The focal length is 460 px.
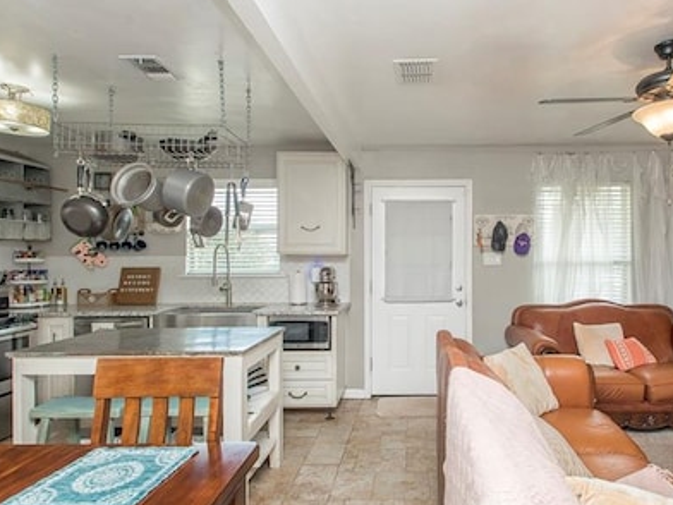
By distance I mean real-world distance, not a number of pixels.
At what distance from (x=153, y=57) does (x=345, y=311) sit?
2559mm

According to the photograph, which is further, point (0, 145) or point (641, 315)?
point (0, 145)

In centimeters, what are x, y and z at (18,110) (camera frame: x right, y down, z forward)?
(-197, -90, 330)

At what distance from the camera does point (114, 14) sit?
227cm

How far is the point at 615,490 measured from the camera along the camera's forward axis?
1.04 meters

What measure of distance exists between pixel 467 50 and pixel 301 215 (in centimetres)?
231

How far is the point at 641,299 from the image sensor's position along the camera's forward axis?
3988 millimetres

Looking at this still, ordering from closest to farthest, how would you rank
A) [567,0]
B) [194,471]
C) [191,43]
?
[194,471]
[567,0]
[191,43]

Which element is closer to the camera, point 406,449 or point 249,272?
point 406,449

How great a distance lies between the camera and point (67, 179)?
200 inches

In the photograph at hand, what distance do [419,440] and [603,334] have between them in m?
1.81

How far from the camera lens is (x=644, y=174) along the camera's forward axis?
4012 millimetres

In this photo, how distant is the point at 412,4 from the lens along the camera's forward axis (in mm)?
1979

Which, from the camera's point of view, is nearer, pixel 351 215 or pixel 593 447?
pixel 593 447

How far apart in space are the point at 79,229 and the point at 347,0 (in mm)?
2067

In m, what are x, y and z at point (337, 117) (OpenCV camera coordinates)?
(0.03, -0.98, 3.40)

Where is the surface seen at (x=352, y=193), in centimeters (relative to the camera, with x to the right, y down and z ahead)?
(20, -58, 456)

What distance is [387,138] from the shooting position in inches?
164

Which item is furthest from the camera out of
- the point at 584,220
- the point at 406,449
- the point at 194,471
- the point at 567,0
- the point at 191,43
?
the point at 584,220

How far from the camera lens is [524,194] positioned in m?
4.29

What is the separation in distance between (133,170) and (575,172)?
367 cm

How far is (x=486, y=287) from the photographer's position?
4358 millimetres

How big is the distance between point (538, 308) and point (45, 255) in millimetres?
4768
